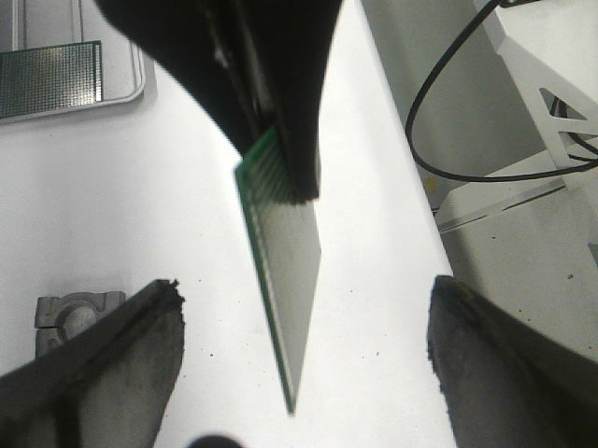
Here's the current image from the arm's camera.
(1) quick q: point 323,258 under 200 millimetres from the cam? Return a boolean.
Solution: false
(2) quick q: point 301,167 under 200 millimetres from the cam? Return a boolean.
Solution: true
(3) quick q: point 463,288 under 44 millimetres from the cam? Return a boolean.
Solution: false
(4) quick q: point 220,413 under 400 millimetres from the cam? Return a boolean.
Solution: true
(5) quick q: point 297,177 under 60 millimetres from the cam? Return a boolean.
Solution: false
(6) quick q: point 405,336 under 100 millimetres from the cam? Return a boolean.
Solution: false
